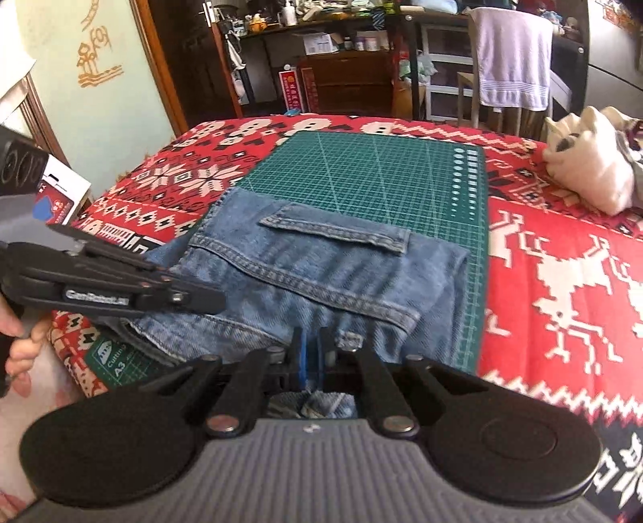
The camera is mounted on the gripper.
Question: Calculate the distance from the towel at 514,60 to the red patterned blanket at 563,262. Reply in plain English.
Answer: From the towel at 514,60 to the red patterned blanket at 563,262 it is 92.4 cm.

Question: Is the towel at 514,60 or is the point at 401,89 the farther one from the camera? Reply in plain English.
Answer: Checking the towel at 514,60 against the point at 401,89, the farther from the camera turns out to be the point at 401,89.

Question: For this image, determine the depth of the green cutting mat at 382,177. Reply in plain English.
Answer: The green cutting mat at 382,177 appears at a camera distance of 33.0 cm.

